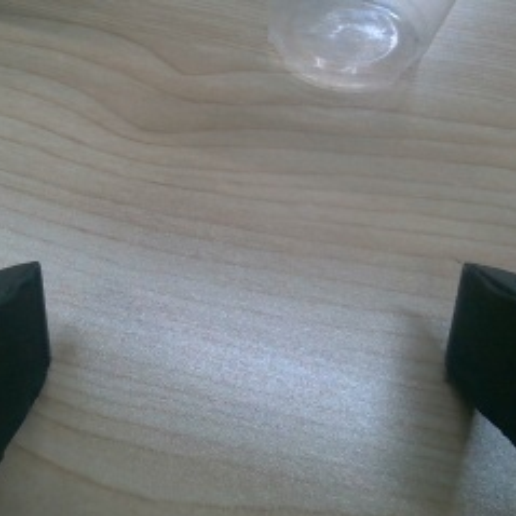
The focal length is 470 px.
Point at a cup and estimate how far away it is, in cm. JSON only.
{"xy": [348, 44], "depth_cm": 14.7}
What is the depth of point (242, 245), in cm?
11.5
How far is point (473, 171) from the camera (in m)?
0.125
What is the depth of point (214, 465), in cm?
9.2
